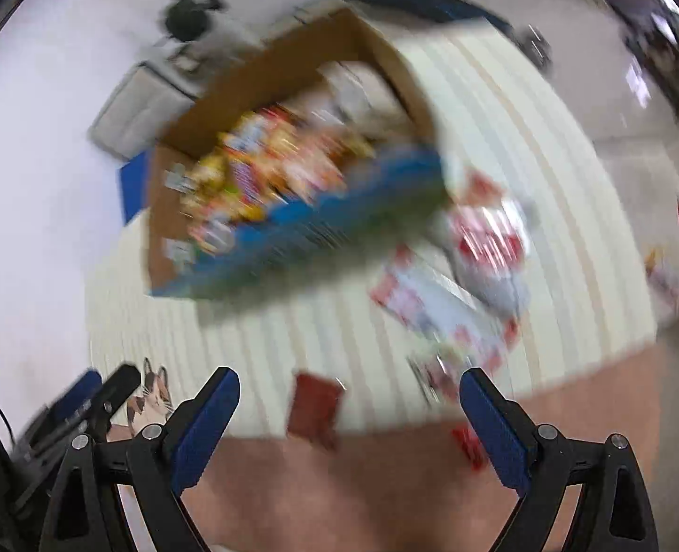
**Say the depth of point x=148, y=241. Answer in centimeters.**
29.7 cm

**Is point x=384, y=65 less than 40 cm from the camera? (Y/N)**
Y

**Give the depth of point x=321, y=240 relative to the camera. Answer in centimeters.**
27.2 cm

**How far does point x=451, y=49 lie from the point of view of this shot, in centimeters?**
28.6 cm

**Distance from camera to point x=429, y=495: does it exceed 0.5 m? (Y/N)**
N

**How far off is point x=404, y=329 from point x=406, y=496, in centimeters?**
19.6 cm

